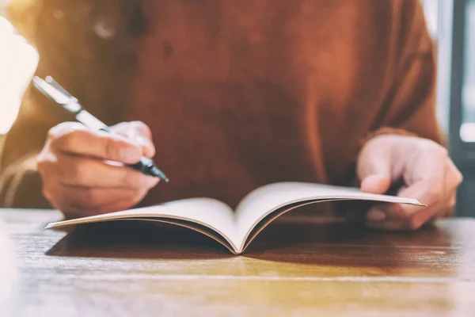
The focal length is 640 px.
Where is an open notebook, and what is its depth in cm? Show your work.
Position in the image: (245, 214)
Opposite edges: (48, 227), (422, 204)
Apparent size = sqrt((422 - 48)**2 + (227 - 204)**2) = 375 px
Actual size ~ 27.0 cm
Distance from the camera = focal length * actual size / apparent size = 640 * 27.0 / 375 = 46.1 cm
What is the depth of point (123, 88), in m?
0.702
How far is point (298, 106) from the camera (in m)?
0.698
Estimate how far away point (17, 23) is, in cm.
71.6
